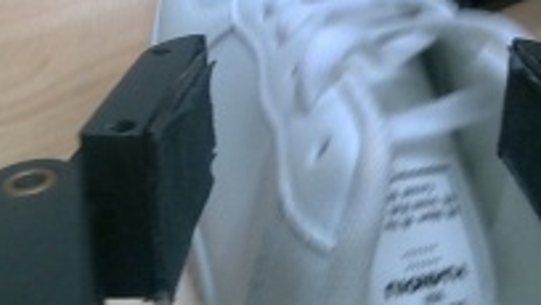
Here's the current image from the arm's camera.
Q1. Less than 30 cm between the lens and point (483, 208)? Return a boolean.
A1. true

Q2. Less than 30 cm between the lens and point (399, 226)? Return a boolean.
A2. true

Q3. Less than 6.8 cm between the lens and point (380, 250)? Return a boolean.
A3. false

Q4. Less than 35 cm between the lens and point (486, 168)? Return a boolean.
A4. true

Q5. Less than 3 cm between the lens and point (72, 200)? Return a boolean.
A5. false

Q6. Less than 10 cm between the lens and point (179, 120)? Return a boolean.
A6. true

